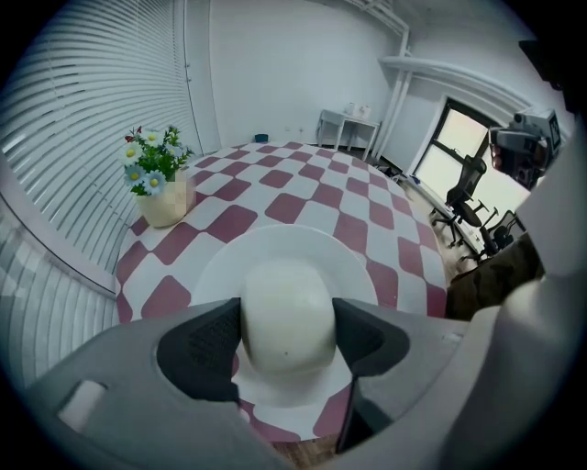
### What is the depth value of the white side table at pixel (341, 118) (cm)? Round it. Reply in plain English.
Around 168 centimetres.

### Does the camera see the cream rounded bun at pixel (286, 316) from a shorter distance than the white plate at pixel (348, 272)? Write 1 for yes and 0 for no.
1

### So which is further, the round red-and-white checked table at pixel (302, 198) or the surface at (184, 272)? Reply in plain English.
The round red-and-white checked table at pixel (302, 198), by depth.

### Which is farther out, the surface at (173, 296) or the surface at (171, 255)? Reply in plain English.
That's the surface at (171, 255).

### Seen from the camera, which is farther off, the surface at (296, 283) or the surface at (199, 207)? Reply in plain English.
Looks like the surface at (199, 207).

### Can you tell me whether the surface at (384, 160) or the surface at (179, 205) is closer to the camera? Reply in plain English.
The surface at (179, 205) is in front.

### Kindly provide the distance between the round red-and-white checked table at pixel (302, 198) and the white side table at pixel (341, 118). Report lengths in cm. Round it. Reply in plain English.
Around 229 centimetres, point to point.

